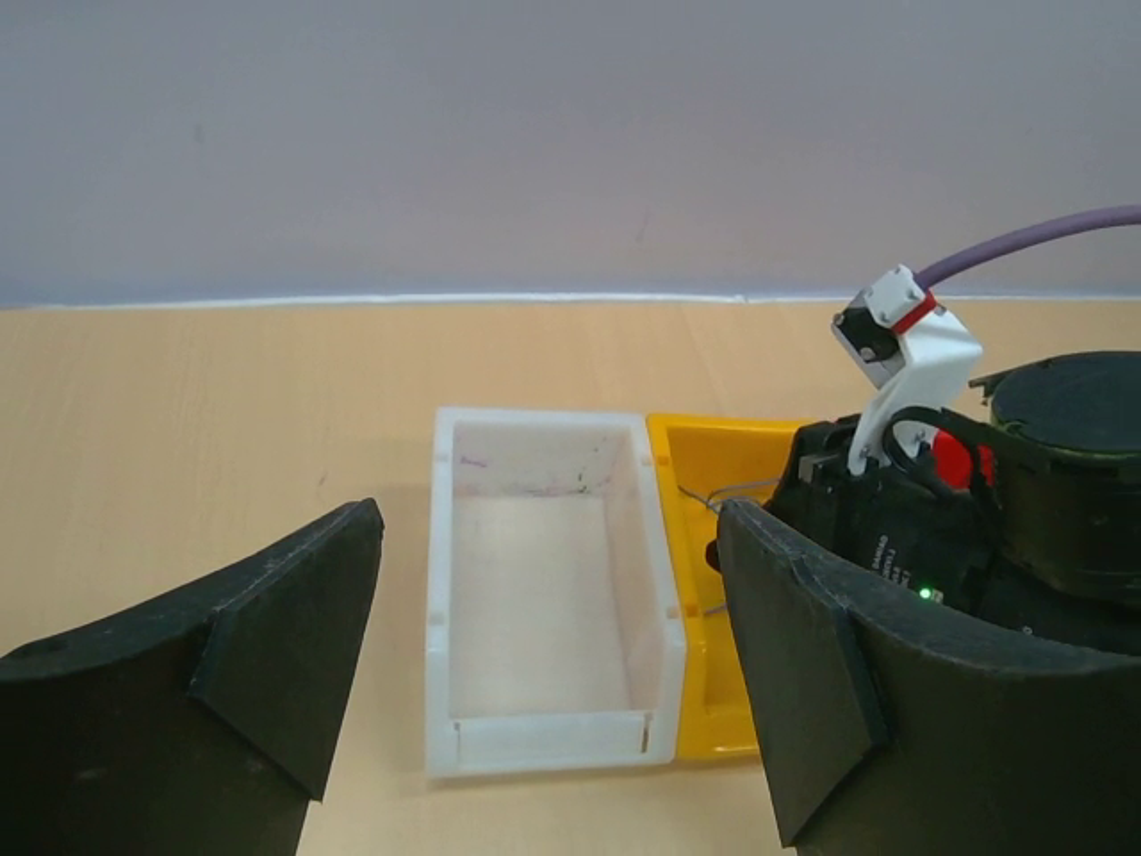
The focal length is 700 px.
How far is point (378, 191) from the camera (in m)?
0.47
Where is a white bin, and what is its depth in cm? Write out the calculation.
Pixel: (557, 633)
Opposite edges: (556, 412), (556, 769)
Apparent size = 769 − 412 = 357 px
Real size ≈ 18.4 cm
Distance = focal length × real size / apparent size = 700 × 18.4 / 357 = 36.1 cm
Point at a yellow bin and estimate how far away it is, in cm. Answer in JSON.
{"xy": [706, 455], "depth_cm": 43.0}
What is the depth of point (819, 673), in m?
0.09
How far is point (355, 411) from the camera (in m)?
0.47
